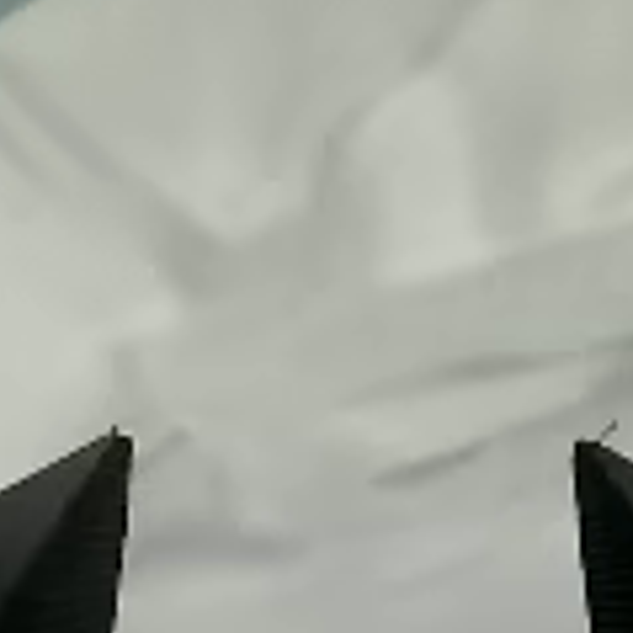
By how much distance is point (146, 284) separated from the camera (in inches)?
9.53

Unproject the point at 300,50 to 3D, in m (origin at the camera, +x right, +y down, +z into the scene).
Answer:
(-0.003, -0.049, 0.232)

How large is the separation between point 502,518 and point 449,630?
30mm

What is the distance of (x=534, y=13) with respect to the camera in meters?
0.24

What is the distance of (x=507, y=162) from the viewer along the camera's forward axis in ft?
0.83

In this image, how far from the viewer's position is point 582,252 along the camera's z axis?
0.878ft

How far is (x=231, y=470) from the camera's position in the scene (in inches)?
10.45

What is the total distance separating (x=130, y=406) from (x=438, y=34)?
0.09 metres

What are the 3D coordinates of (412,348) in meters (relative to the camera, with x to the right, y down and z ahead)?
(0.020, 0.007, 0.265)

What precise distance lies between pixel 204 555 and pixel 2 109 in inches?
4.07

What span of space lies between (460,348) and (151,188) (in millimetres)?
75

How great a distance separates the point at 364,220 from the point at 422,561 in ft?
0.27

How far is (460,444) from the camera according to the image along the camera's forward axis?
0.915 feet

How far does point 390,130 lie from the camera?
0.800ft

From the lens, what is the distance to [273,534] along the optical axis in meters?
0.27

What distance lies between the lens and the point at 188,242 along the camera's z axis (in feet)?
0.79

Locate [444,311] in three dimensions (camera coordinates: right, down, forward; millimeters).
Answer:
(26, -1, 264)

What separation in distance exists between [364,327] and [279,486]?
39 mm
